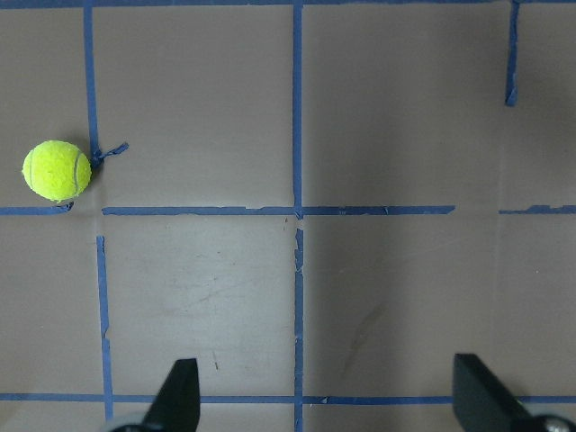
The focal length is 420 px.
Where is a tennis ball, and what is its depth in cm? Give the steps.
Location: (57, 171)
Opposite edges: (35, 191), (79, 148)
Apparent size = √((79 - 35)² + (191 - 148)²) = 62 px
Physical size ≈ 6.4 cm
Depth = focal length · physical size / apparent size = 420 · 6.4 / 62 = 43.4 cm
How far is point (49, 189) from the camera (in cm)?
44.4
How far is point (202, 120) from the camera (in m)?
0.49
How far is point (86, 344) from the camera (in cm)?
52.2
